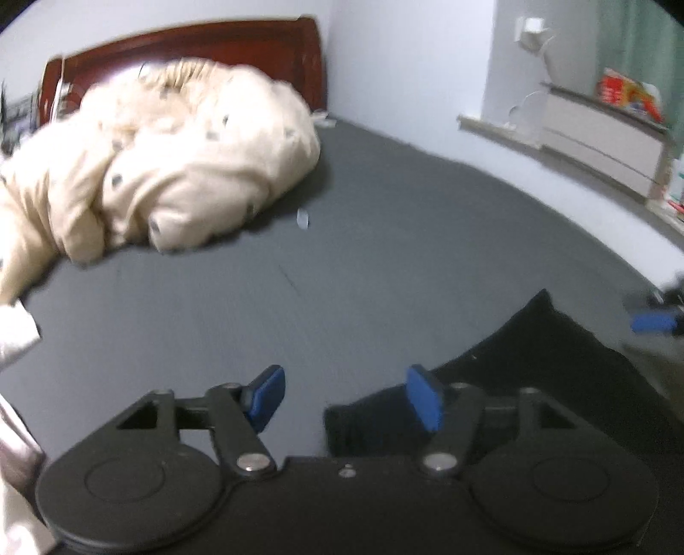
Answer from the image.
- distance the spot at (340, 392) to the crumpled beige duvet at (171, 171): 13 inches
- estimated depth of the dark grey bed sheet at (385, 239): 18 inches
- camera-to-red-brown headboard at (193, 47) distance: 41 inches
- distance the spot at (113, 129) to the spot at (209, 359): 17 inches
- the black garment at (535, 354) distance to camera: 11 inches
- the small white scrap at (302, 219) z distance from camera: 19 inches
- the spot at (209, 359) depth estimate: 10 inches
